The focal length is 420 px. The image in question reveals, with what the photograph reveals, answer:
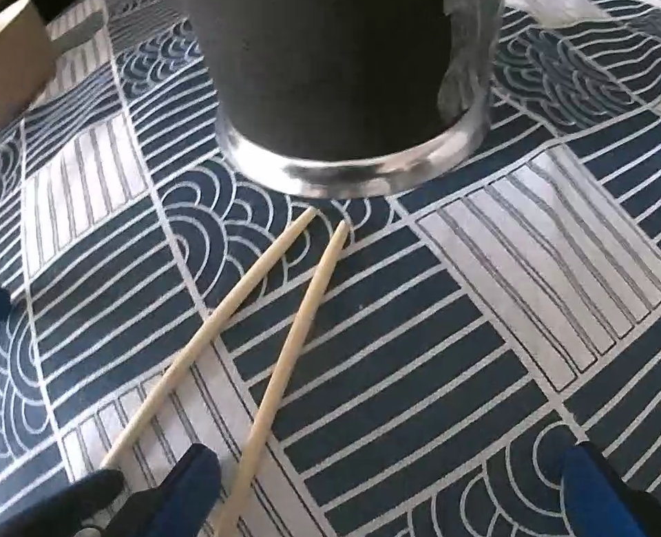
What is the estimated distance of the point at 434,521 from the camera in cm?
9.6

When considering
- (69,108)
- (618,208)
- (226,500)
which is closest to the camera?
(226,500)

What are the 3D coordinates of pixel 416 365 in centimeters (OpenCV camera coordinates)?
(2.4, 2.8, 11.7)

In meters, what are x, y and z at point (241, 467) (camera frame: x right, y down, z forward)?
(-0.027, 0.056, 0.110)

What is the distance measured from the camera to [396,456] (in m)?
0.106

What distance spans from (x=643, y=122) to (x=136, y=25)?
330 millimetres

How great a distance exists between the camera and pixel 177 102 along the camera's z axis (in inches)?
7.62

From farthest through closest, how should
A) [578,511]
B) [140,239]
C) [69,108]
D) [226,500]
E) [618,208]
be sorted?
[69,108], [140,239], [618,208], [226,500], [578,511]

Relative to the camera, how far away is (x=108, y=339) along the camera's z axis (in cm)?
13.8

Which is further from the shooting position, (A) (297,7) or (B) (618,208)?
(B) (618,208)

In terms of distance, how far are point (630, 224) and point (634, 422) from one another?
0.075 m

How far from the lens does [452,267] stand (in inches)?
5.13

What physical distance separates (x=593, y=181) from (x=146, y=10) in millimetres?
331

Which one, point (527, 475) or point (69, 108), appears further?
point (69, 108)

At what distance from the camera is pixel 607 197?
0.445ft

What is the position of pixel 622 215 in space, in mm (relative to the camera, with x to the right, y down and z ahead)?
(108, -24, 131)

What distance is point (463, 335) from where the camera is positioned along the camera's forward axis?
119 mm

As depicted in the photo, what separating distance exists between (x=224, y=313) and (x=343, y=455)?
0.057 metres

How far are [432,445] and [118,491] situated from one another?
101 millimetres

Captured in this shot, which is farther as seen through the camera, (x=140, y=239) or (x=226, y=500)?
(x=140, y=239)

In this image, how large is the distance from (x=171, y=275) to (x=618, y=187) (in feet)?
0.567

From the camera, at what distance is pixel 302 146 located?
142 millimetres

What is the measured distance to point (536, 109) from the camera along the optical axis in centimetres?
16.0
